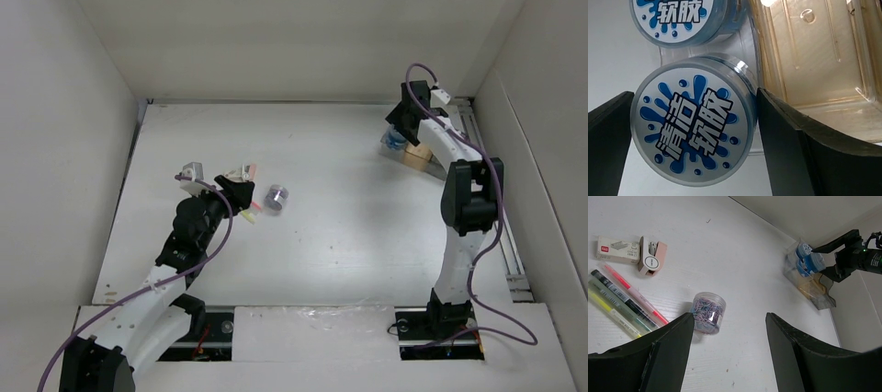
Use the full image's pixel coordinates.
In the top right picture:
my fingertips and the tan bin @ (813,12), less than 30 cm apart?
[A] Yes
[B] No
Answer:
[A]
